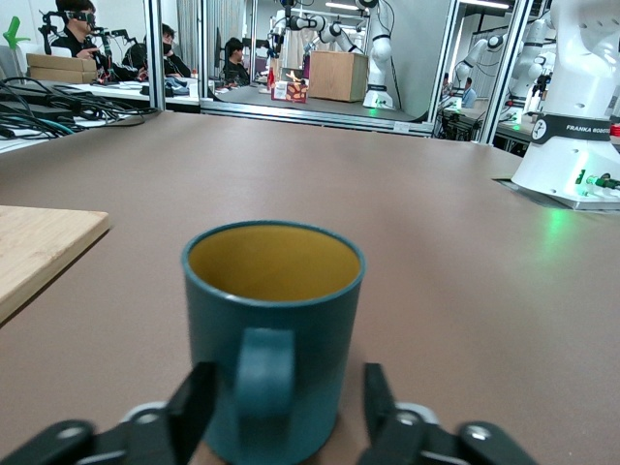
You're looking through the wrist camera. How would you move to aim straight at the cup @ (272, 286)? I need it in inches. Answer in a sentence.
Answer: In the wrist camera view, aligning the jaws with the cup @ (272, 286) takes a move of 0.4in left and 1.3in up.
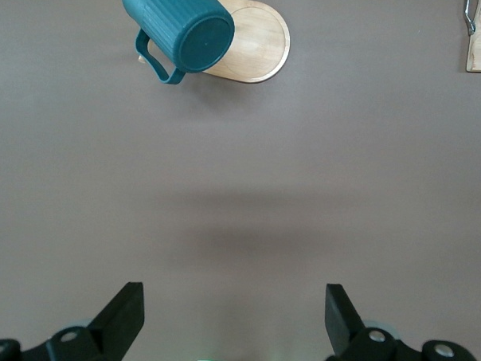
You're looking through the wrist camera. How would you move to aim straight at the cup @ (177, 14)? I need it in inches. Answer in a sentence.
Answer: In the wrist camera view, aligning the jaws with the cup @ (177, 14) takes a move of 2.5in left and 7.8in up.
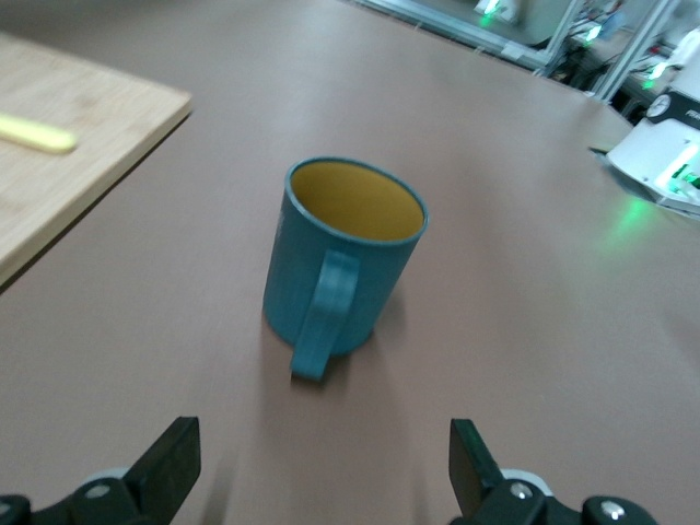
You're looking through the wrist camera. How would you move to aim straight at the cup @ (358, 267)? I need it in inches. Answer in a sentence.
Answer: In the wrist camera view, aligning the jaws with the cup @ (358, 267) takes a move of 0.5in right and 2.3in up.
